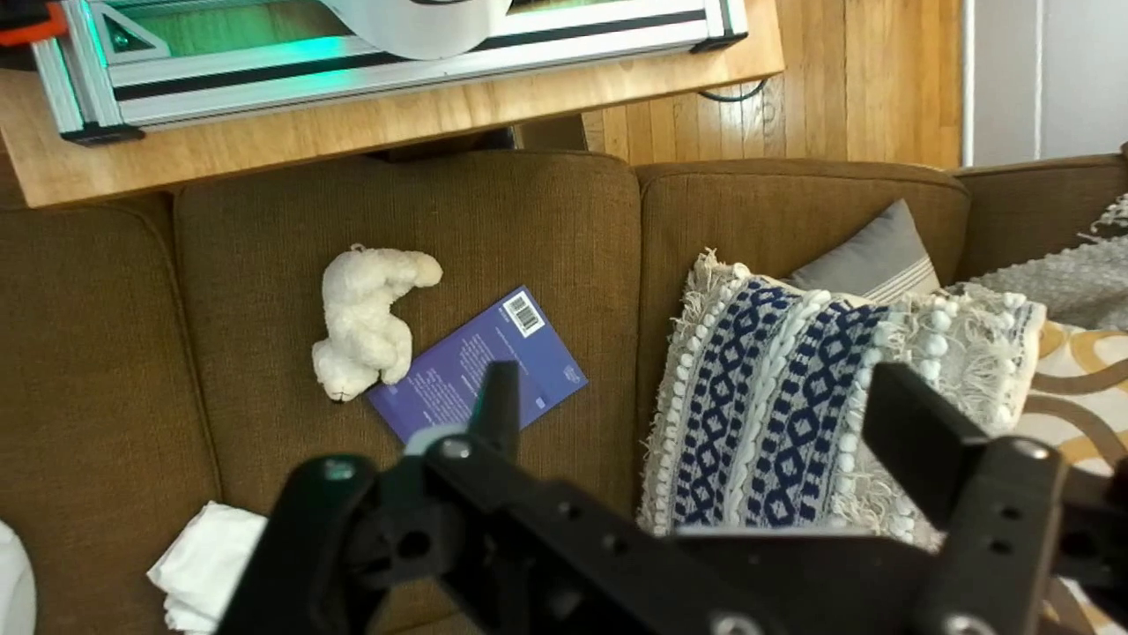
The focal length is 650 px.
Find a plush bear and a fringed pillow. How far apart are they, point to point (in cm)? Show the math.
Plush bear: pixel (362, 355), depth ≈ 68.7 cm
Fringed pillow: pixel (761, 461), depth ≈ 68.9 cm
Offset in the image plane ≈ 43.9 cm
Depth offset = 68.9 - 68.7 = 0.2 cm
Total distance = √(offset in the image plane² + depth offset²) = √(43.9² + 0.2²) = 43.9 cm
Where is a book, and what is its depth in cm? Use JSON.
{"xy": [511, 333], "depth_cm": 79.5}
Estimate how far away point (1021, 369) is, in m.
0.559
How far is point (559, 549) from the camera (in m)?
0.084
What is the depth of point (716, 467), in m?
0.746
